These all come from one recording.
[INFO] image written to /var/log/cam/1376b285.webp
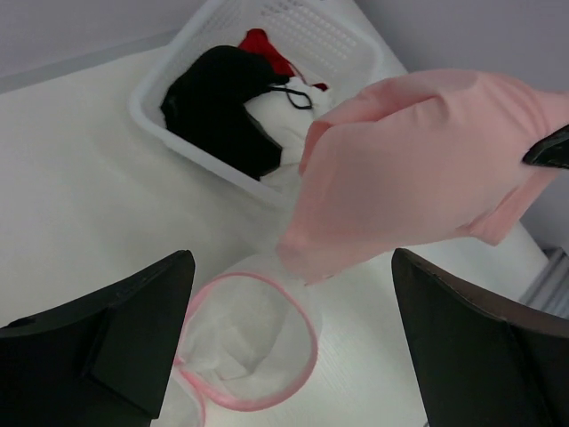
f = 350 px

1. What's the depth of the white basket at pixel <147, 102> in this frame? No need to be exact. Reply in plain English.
It's roughly 16 inches from the lens.
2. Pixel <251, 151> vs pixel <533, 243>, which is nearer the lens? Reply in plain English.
Pixel <251, 151> is closer.
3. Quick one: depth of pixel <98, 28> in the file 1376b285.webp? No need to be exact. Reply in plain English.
It's about 19 inches away.
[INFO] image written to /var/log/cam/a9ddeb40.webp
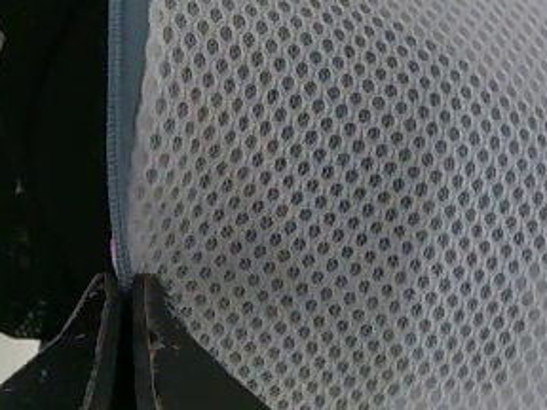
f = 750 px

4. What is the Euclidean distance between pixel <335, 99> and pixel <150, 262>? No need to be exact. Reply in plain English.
Somewhere around 2 inches.
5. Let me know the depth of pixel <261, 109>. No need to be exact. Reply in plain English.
About 6 inches.
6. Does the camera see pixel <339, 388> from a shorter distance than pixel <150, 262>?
no
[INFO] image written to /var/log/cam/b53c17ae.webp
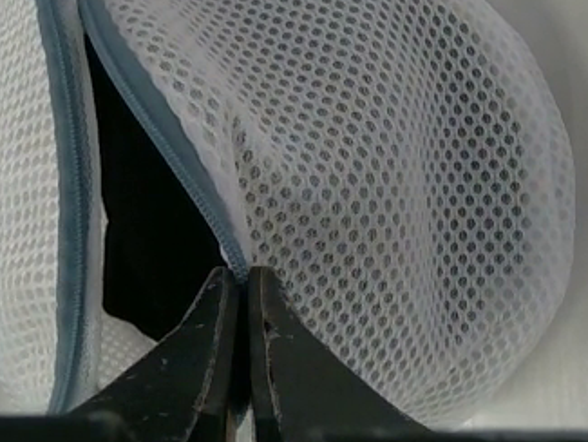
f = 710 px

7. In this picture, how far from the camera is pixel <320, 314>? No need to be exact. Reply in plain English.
About 6 inches.
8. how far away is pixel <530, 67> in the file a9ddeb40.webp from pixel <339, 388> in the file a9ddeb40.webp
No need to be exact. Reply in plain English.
About 3 inches apart.
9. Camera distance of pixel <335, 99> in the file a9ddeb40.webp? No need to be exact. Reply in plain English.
I'd estimate 6 inches.
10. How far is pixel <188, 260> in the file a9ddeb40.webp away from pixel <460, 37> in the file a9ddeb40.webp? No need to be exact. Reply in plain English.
Looks like 3 inches.
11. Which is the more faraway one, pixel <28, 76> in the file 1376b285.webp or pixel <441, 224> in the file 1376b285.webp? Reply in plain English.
Pixel <28, 76> in the file 1376b285.webp is the farther one.
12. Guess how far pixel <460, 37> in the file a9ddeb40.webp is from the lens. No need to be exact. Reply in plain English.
Approximately 7 inches.
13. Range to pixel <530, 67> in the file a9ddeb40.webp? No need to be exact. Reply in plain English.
Approximately 7 inches.
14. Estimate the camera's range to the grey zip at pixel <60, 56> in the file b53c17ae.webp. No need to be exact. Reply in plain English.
Roughly 6 inches.
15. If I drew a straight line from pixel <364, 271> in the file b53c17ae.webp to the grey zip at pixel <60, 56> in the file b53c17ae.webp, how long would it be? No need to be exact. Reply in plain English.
Around 3 inches.
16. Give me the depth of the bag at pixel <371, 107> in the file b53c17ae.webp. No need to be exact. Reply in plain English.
Roughly 7 inches from the viewpoint.
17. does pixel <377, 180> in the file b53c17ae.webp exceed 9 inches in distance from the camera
no
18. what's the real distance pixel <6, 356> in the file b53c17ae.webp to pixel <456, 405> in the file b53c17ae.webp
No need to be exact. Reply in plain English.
Approximately 5 inches.
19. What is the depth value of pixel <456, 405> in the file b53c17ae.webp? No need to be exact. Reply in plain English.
I'd say 8 inches.
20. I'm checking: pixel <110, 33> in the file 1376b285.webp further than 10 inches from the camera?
yes
